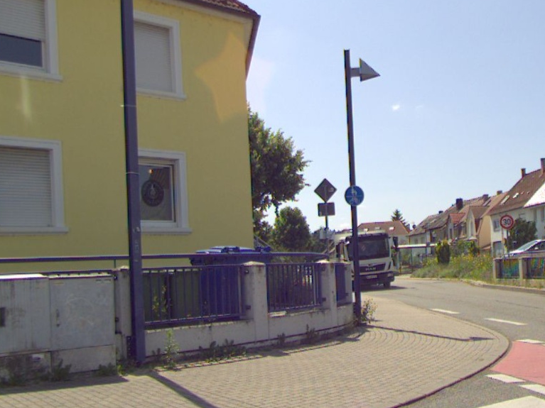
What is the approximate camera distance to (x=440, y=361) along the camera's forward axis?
8420 mm

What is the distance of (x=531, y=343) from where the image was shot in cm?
1013

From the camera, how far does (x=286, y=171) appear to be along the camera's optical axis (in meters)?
46.5

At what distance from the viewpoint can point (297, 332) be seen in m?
11.3

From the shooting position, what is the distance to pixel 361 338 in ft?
36.1

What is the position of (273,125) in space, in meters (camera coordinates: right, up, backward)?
(0.21, 5.12, -48.74)

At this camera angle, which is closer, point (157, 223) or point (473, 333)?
point (473, 333)

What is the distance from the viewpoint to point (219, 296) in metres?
10.9

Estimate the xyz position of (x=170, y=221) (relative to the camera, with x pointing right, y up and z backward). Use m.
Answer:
(-2.31, -0.40, -16.24)

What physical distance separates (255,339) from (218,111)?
8.14 meters

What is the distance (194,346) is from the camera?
984 cm

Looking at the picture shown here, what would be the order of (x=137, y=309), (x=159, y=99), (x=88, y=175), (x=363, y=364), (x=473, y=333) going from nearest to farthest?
(x=363, y=364) < (x=137, y=309) < (x=473, y=333) < (x=88, y=175) < (x=159, y=99)

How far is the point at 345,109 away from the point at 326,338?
5492mm

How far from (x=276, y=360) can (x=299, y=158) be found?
40145mm

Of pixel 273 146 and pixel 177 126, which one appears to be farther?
pixel 273 146

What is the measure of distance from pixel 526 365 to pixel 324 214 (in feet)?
30.4

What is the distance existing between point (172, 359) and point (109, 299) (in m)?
1.11

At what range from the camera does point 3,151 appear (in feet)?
46.9

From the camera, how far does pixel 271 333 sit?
10.8 metres

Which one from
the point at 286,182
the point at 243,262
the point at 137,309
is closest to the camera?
the point at 137,309

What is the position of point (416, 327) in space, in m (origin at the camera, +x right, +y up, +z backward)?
(2.61, -2.15, -12.42)

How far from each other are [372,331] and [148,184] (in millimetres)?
6869

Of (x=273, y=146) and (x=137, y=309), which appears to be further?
(x=273, y=146)
